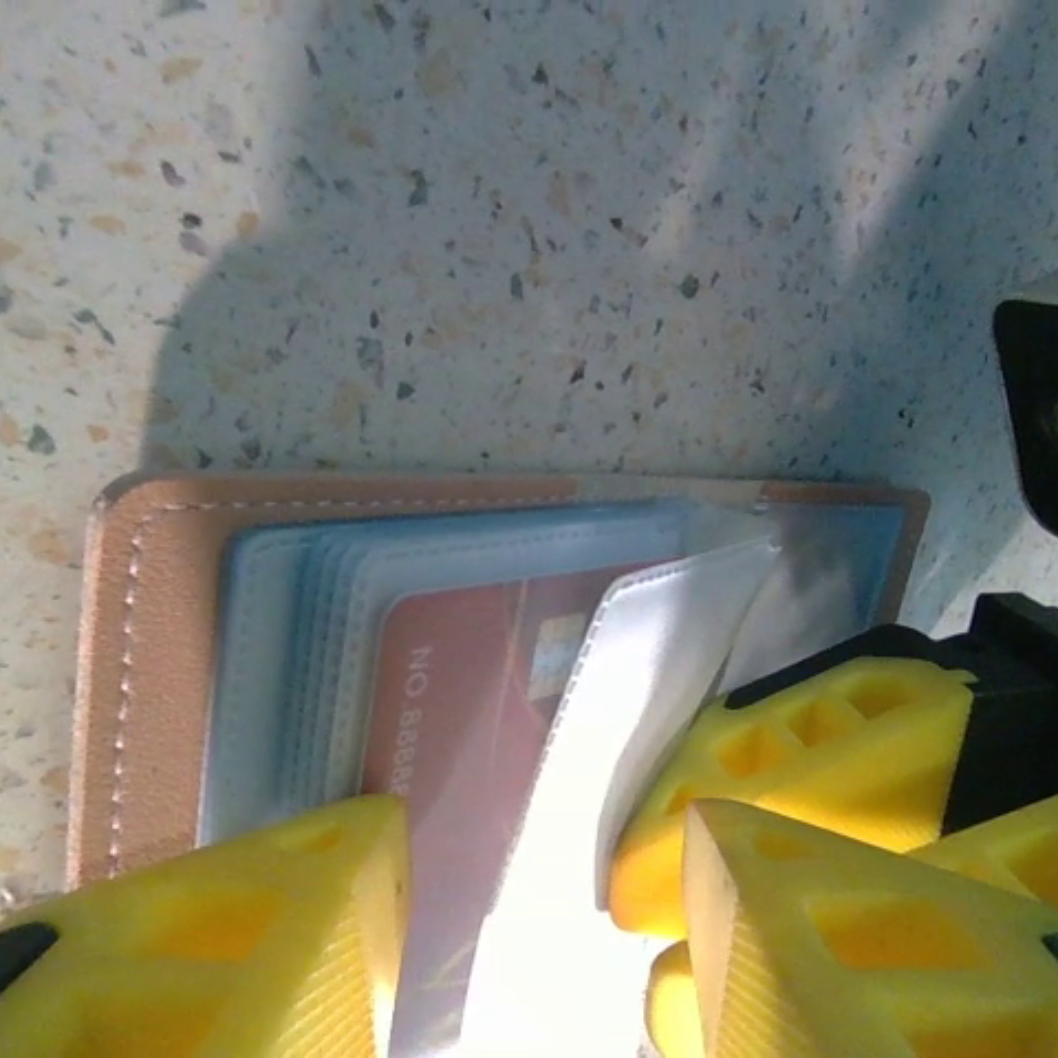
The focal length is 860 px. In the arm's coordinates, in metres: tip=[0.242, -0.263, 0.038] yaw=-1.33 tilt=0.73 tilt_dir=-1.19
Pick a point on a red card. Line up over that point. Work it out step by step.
Red card: pixel (457, 726)
Where the gripper would land: (456, 771)
Gap right in the image ≈ 0.000 m
Gap up in the image ≈ 0.006 m
Image right, in the arm's axes = (cos(yaw), sin(yaw)) = (cos(-1.33), sin(-1.33)) = (0.238, -0.971)
Image up, in the arm's axes = (-sin(yaw), cos(yaw)) = (0.971, 0.238)
Move = gap right * image right + gap up * image up = 0.000 * (0.238, -0.971) + 0.006 * (0.971, 0.238) = (0.006, 0.001) m
Goal = tip + move = (0.242, -0.263) + (0.006, 0.001) = (0.248, -0.262) m
Distance to move = sqrt(0.006^2 + 0.001^2) = 0.006 m
Lined up before moving (within 0.02 m)? 0.006 < 0.02, so yes
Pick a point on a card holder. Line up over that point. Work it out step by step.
Card holder: pixel (106, 662)
Where the gripper would land: (456, 771)
Gap right in the image ≈ -0.033 m
Gap up in the image ≈ 0.024 m
Image right, in the arm's axes = (cos(yaw), sin(yaw)) = (cos(-1.33), sin(-1.33)) = (0.238, -0.971)
Image up, in the arm's axes = (-sin(yaw), cos(yaw)) = (0.971, 0.238)
Move = gap right * image right + gap up * image up = -0.033 * (0.238, -0.971) + 0.024 * (0.971, 0.238) = (0.015, 0.038) m
Goal = tip + move = (0.242, -0.263) + (0.015, 0.038) = (0.257, -0.225) m
Distance to move = sqrt(0.015^2 + 0.038^2) = 0.041 m
Lined up before moving (within 0.02 m)? 0.041 >= 0.02, so no
